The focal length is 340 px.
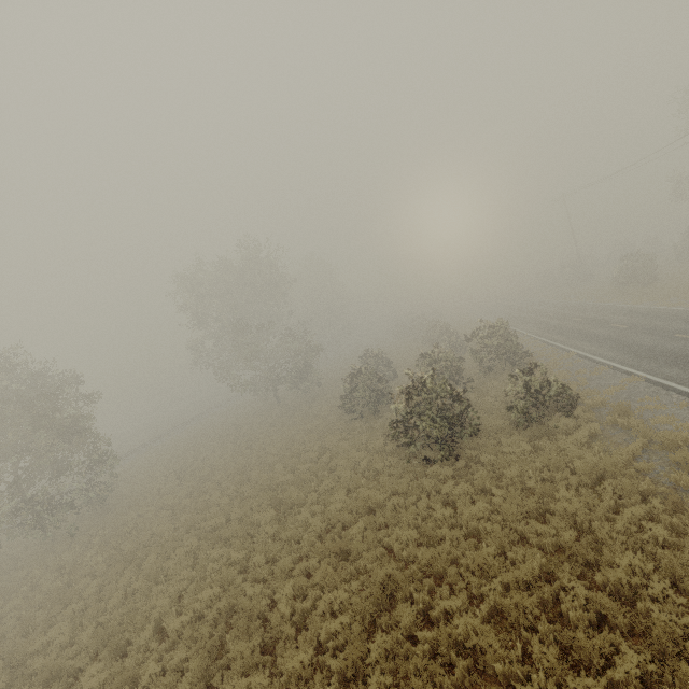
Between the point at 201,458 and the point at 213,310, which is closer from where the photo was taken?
the point at 201,458

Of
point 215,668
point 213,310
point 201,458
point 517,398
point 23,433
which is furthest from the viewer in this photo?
point 213,310

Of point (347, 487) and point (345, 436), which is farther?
point (345, 436)

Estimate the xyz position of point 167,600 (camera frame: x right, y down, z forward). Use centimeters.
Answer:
(-578, 834, 1123)

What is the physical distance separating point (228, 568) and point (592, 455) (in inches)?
494

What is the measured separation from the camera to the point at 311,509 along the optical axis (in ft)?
45.8

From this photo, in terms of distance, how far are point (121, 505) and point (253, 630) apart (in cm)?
1986

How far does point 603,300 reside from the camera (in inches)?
1254

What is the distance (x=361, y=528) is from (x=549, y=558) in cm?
547

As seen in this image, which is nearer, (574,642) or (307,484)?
(574,642)

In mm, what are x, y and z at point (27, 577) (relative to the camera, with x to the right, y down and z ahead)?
(-15156, 11142, 16469)

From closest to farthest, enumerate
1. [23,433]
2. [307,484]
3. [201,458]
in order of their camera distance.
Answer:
[307,484] → [23,433] → [201,458]

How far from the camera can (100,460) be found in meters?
22.1

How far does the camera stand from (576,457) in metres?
11.3

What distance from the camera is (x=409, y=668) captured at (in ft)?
21.9

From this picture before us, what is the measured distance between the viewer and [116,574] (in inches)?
555

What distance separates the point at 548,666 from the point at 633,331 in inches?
824

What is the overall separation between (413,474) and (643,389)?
32.8 ft

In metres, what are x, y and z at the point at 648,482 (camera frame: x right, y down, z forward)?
(7.95, 3.61, 9.00)

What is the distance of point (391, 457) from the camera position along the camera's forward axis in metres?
15.9

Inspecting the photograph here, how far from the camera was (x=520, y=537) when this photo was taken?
9164 millimetres

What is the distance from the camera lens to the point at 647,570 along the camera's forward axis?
675 centimetres
